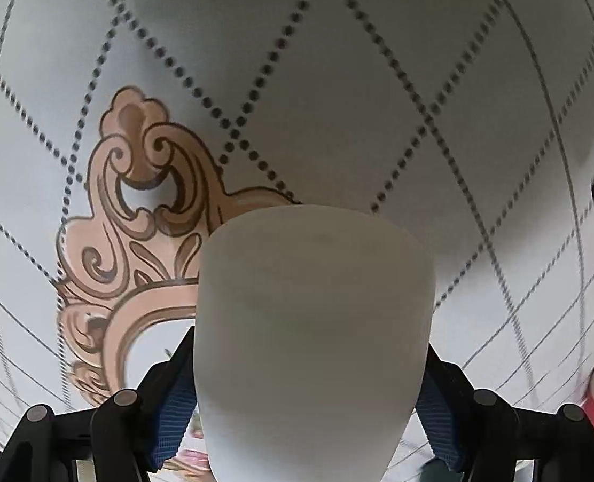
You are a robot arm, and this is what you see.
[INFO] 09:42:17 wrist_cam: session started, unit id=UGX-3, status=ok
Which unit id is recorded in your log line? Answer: The recorded unit id is UGX-3.
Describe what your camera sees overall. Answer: A plain white cup is between two black gripper fingers with dark blue pads. Behind it is a pale patterned surface with crossing dotted lines that form diamonds. An ornate pinkish-brown scroll design is printed on the left side.
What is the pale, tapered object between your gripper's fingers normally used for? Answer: Holding drinks
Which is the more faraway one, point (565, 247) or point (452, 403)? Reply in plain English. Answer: Comparing point (565, 247) with point (452, 403), the object at greater depth is point (565, 247).
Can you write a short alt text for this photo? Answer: A white cup between black gripper fingers in front of a pale surface with dotted diamonds and a scroll design.
